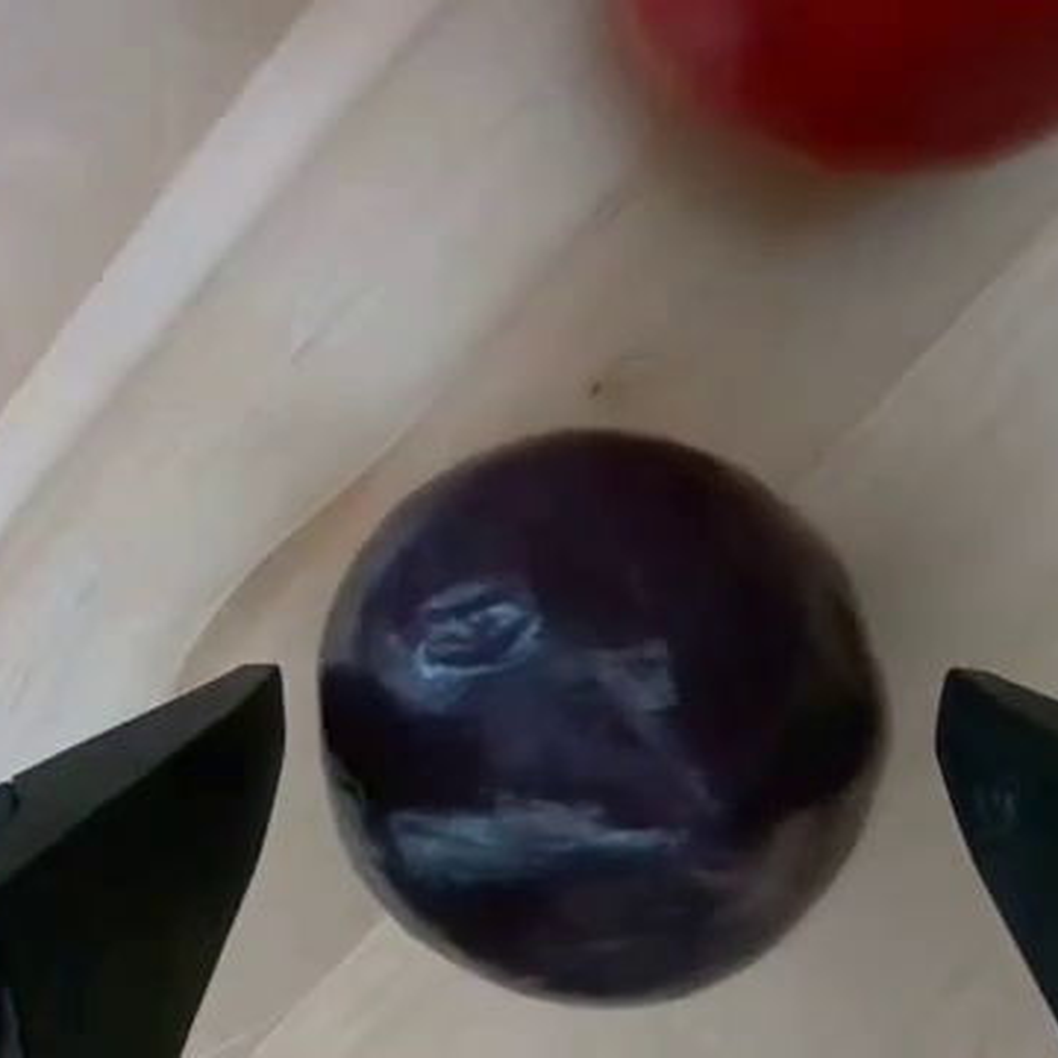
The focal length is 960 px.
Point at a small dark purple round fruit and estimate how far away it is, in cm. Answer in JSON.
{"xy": [601, 686], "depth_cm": 8.7}
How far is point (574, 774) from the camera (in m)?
0.087
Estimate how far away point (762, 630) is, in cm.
9.0
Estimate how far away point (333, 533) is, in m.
0.142
